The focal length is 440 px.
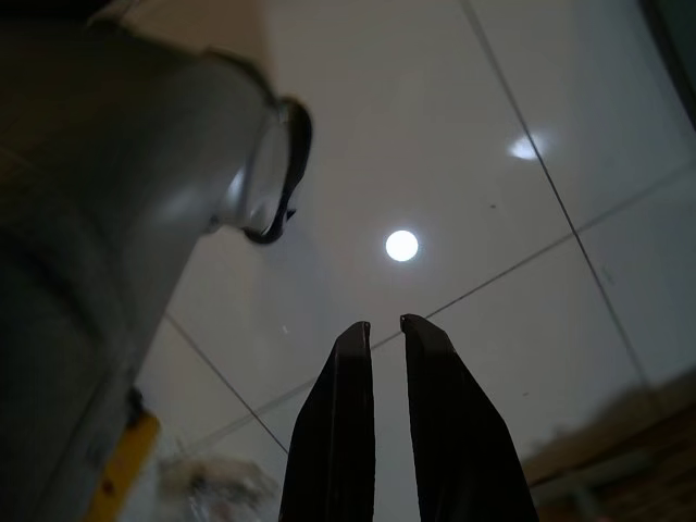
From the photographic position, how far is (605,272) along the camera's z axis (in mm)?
659

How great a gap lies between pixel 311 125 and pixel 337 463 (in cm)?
55.4

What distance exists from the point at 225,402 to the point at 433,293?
37.4cm

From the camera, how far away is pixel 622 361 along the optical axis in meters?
0.720

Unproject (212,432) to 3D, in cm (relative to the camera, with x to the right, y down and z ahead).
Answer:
(-22.5, 29.3, 72.8)

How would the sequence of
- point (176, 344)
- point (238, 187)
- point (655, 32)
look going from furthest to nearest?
point (176, 344) → point (655, 32) → point (238, 187)

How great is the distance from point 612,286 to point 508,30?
402mm

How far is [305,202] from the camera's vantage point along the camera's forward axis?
609mm

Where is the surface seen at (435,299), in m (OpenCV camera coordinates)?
(0.129, 0.066, 0.659)

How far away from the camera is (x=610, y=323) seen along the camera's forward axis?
69.1 cm

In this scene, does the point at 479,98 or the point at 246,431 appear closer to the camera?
the point at 479,98

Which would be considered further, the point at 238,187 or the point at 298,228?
the point at 298,228

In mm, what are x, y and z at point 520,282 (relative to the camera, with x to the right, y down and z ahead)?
(256, 40, 657)

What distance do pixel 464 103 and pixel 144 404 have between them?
665 millimetres

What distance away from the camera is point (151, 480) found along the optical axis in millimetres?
756

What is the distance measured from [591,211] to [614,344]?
0.234m

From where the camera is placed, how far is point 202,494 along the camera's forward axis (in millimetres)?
712

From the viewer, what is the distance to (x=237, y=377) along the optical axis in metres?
0.690

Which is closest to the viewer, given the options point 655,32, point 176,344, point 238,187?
point 238,187

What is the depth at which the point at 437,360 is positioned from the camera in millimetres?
84

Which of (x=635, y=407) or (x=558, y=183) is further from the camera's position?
(x=635, y=407)

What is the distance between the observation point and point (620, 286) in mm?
669

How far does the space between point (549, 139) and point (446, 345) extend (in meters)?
0.593
